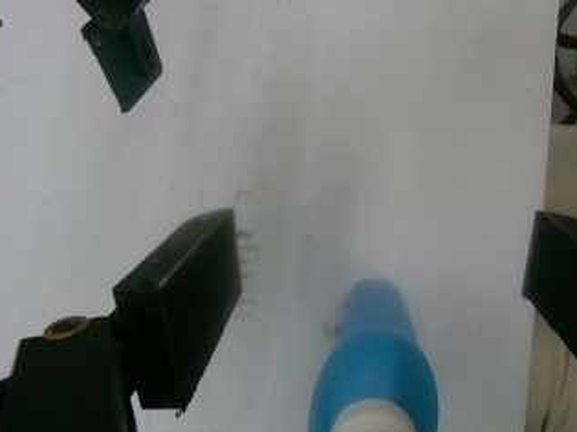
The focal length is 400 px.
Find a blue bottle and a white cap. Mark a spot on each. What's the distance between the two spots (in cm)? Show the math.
Blue bottle: at (376, 388), depth ≈ 14.6 cm
White cap: at (372, 420), depth ≈ 13.3 cm
Offset in the image plane ≈ 0.5 cm
Depth offset = 14.6 − 13.3 = 1.3 cm
Total distance = √(offset in the image plane² + depth offset²) = √(0.5² + 1.3²) = 1.4 cm
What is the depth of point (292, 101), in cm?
32.4
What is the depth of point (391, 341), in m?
0.16
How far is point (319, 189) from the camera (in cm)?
32.2
